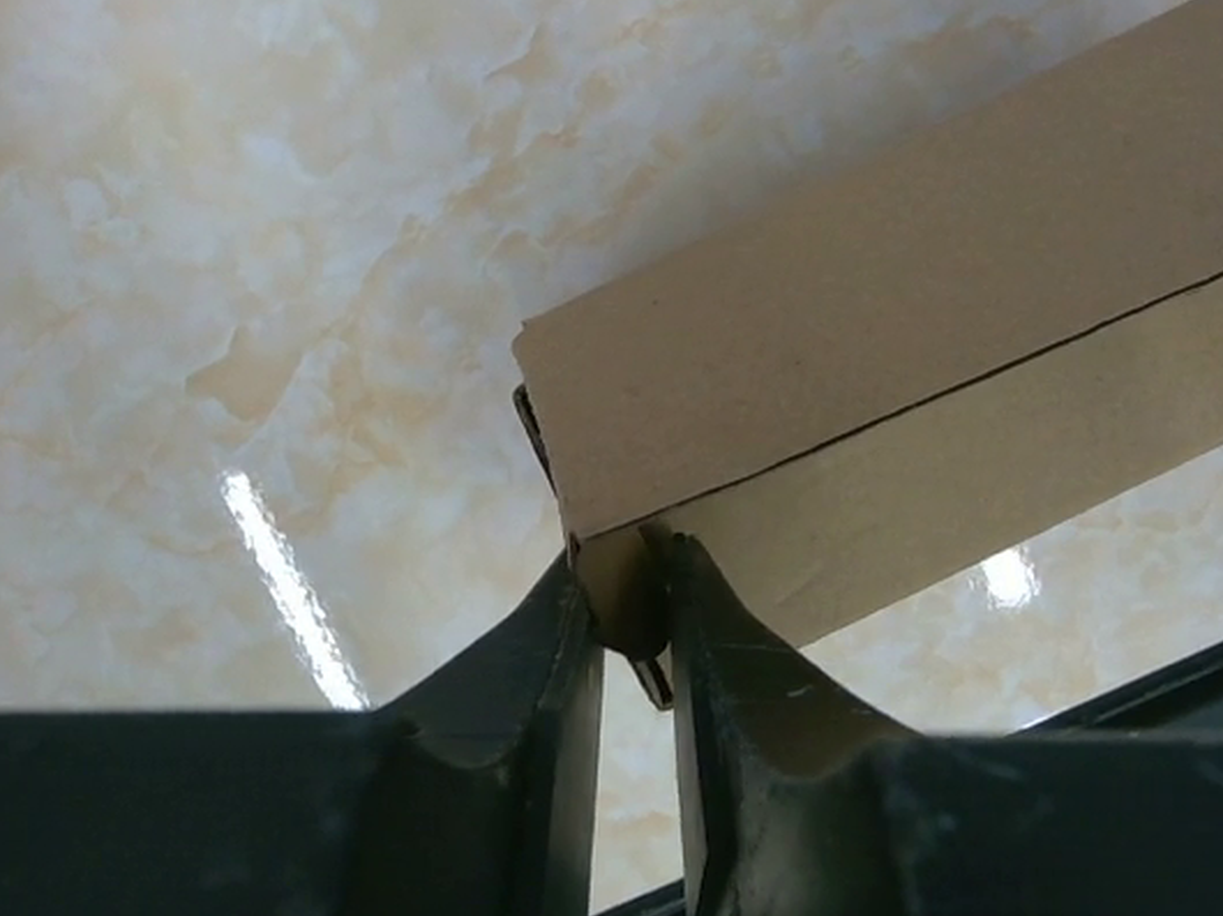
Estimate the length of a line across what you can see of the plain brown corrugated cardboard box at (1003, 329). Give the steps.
Physical size ≈ 7.8 cm
Opposite edges: (912, 138), (1089, 506)
Size in the image = √((1089 − 912)² + (506 − 138)²) = 408 px
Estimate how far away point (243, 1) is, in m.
0.303
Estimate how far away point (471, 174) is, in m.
0.315
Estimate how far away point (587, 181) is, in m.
0.318
